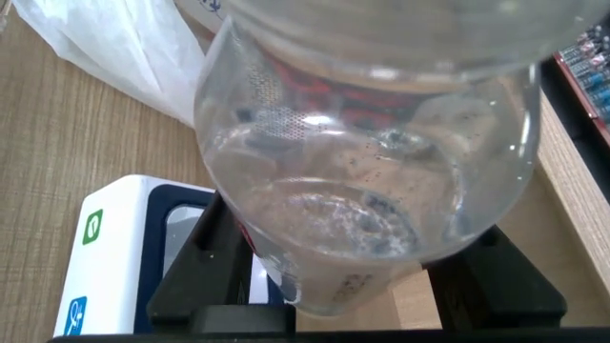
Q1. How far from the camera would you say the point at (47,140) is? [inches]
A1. About 7.5 inches.

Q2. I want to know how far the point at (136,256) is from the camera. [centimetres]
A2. About 15.3 centimetres from the camera.

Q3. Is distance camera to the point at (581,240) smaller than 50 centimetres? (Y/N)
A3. Y

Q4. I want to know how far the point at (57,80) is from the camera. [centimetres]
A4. Somewhere near 20.7 centimetres.

